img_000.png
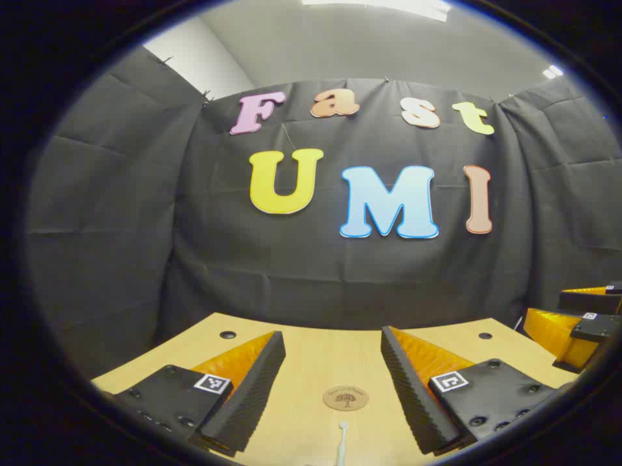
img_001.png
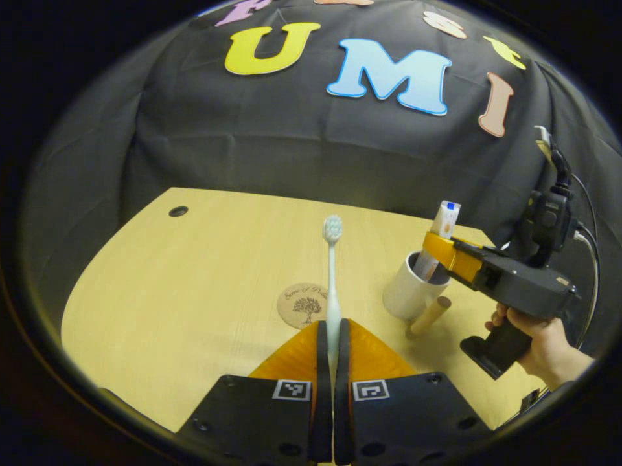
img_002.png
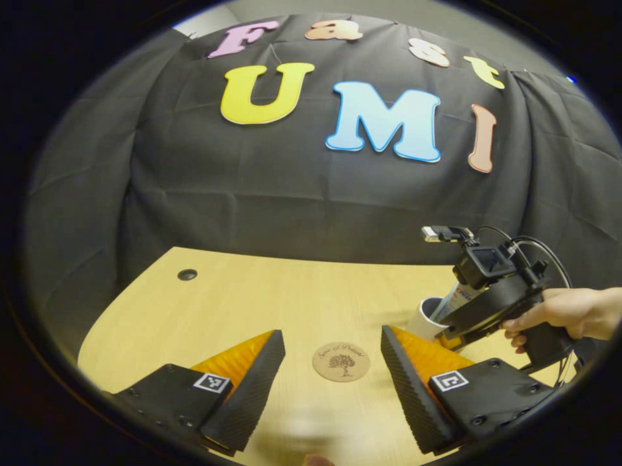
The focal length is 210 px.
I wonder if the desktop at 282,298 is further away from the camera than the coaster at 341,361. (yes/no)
yes
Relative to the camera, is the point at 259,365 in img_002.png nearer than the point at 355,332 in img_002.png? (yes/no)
yes
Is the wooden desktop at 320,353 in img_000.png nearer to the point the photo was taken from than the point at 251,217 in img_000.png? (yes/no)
yes
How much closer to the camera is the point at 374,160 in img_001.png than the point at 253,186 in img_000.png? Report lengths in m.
0.283
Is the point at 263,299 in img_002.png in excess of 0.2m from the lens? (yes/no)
yes
